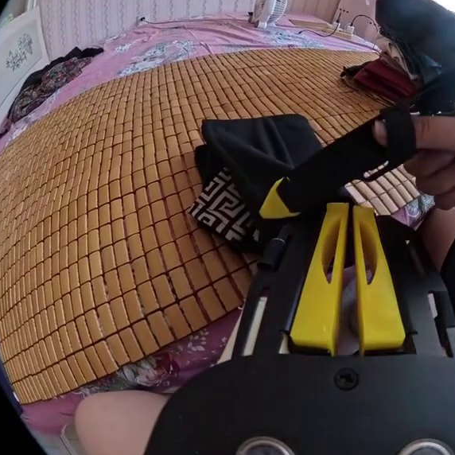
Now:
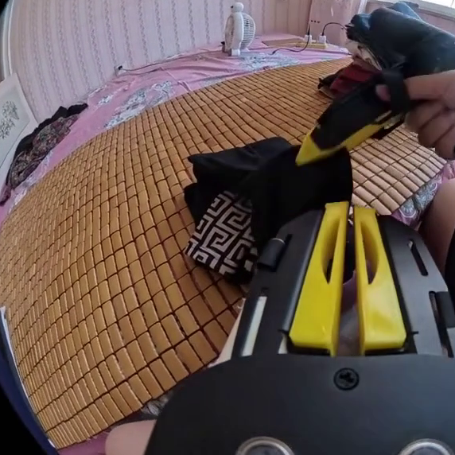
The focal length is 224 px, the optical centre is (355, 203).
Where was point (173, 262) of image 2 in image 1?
[173, 220]
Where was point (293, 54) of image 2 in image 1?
[319, 38]
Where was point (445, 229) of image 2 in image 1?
[446, 234]
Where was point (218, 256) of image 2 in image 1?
[226, 221]
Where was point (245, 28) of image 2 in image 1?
[276, 3]
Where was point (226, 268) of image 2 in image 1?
[233, 234]
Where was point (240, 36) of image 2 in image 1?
[270, 9]
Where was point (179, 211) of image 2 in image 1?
[186, 170]
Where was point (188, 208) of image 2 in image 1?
[197, 168]
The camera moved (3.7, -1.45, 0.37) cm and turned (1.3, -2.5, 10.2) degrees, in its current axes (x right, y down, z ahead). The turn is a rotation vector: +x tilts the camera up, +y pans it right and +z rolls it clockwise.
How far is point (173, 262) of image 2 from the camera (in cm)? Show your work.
In image 1: (173, 220)
Lens distortion: too large to triangulate
Depth by eye ≈ 28.6 cm
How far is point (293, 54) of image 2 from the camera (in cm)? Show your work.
In image 1: (319, 38)
Lens distortion: too large to triangulate
Depth by eye ≈ 116.4 cm
